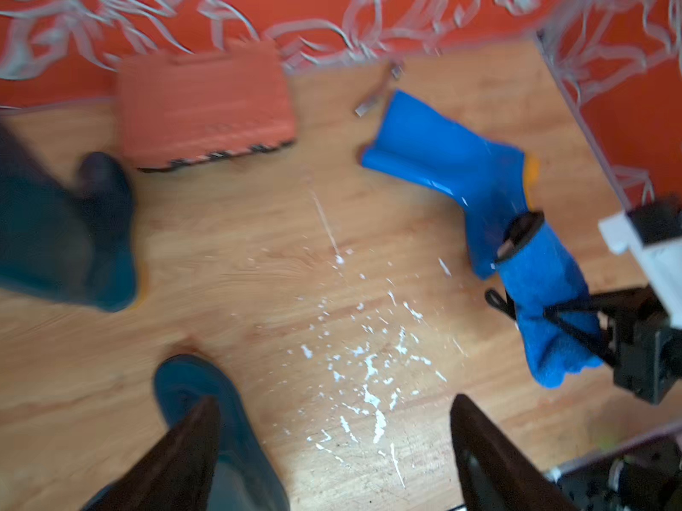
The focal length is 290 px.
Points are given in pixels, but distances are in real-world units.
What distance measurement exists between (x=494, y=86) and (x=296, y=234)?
1.606ft

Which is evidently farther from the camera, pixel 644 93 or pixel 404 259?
pixel 644 93

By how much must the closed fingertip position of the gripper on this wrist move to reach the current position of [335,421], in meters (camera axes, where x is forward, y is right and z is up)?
(0.306, -0.006, -0.166)

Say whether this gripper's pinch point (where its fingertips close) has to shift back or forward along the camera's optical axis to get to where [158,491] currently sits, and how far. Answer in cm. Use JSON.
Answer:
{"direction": "back", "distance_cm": 3.2}

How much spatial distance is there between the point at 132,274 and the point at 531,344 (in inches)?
20.25

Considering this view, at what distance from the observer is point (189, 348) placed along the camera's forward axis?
0.406 metres

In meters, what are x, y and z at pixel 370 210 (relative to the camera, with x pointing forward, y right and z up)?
(0.486, 0.049, 0.073)

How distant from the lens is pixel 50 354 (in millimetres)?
386

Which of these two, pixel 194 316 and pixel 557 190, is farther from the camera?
pixel 557 190

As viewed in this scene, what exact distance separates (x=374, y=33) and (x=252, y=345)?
0.587 m

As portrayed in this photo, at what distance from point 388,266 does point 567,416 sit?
32.5 centimetres

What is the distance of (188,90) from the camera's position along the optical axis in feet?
1.465

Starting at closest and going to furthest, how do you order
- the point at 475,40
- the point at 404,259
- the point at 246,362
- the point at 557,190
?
1. the point at 246,362
2. the point at 404,259
3. the point at 557,190
4. the point at 475,40

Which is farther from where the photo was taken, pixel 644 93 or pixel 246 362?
pixel 644 93

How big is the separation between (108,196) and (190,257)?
5.35 inches

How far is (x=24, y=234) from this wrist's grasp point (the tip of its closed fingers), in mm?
289

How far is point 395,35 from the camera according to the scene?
22.71 inches

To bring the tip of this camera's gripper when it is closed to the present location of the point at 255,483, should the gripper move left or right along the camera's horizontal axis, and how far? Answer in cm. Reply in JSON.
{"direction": "left", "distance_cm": 10.0}

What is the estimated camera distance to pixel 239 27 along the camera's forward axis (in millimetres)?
476

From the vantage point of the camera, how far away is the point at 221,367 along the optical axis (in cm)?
40.5

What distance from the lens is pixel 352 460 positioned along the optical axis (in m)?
0.393

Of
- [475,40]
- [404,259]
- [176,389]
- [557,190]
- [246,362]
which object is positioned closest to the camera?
[176,389]

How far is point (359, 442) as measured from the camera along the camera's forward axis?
39.9 cm

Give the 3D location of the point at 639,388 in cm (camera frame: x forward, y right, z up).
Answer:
(24.9, 24.6, -10.3)

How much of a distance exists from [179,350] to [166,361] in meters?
0.023

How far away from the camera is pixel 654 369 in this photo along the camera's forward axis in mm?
234

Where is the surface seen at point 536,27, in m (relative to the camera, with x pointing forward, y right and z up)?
(0.658, 0.445, 0.489)
